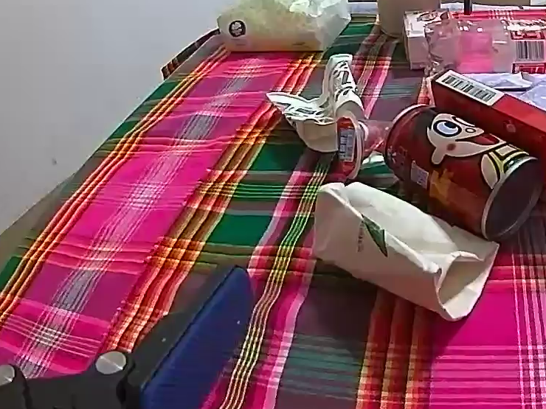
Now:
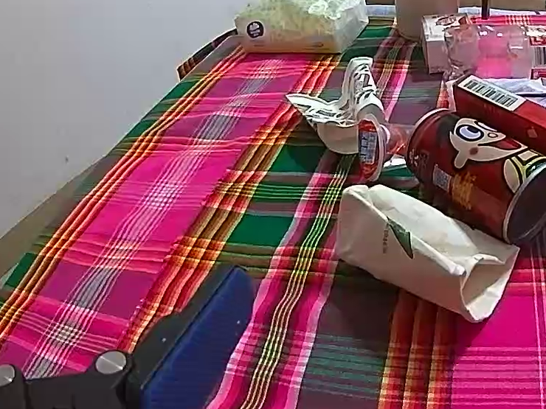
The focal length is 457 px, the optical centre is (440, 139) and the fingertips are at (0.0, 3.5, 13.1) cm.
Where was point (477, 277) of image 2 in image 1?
[454, 275]
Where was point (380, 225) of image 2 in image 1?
[355, 223]
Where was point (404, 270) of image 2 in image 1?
[380, 268]
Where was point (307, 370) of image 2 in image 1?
[285, 370]
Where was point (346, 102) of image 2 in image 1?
[326, 99]
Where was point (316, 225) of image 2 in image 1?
[295, 224]
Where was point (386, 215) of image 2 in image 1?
[362, 213]
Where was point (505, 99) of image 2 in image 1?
[484, 93]
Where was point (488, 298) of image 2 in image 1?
[467, 296]
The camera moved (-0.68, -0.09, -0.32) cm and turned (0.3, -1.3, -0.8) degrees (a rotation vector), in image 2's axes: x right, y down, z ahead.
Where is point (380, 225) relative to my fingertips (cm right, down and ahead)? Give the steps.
Same point in image 1: (355, 223)
Lens distortion: small
With the camera's turn undone = (355, 223) rotated by (-0.3, 1.3, 0.8) degrees = (364, 224)
Disparity in x = 364 - 380 = -16 px
Pixels from centre = 364 - 440 = -76 px
Depth = (focal length × move right - pixels from centre × move ahead) / disparity = (457 × (-0.68) - (-76) × (-0.32)) / (-16) = (-310.76 - 24.32) / (-16) = -335.08 / (-16) = 20.9 cm
Right of the camera = (x - centre x) × depth / focal length = (380 - 440) × 20.9 / 457 = -2.7 cm
Down from the camera = (y - centre y) × depth / focal length = (225 - 139) × 20.9 / 457 = 3.9 cm
Offset = (right, down, depth) - fingertips = (-2.7, 3.9, 20.9) - (0.0, 3.5, 13.1) = (-2.7, 0.4, 7.8) cm
Between the fingers? no
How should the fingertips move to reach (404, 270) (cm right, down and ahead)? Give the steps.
Same point in image 1: (380, 268)
Lens distortion: too large to triangulate
Estimated depth ≈ 19.6 cm
Right of the camera ≈ -1.6 cm
Down from the camera ≈ 5.8 cm
Offset = (right, down, depth) - fingertips = (-1.6, 5.8, 19.6) - (0.0, 3.5, 13.1) = (-1.6, 2.3, 6.5) cm
Between the fingers? no
